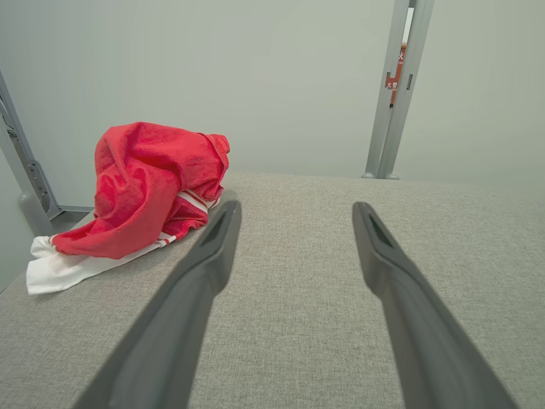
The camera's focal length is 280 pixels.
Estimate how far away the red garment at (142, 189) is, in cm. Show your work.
Actual size ≈ 13.2 cm
Endpoints: (132, 252), (153, 124)
Apparent size = √((153 − 132)² + (252 − 124)²) = 130 px
Depth = focal length × actual size ÷ apparent size = 280 × 13.2 ÷ 130 = 28.4 cm
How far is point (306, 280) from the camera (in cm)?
25.7
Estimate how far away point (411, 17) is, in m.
0.591
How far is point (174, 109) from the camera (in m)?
0.701
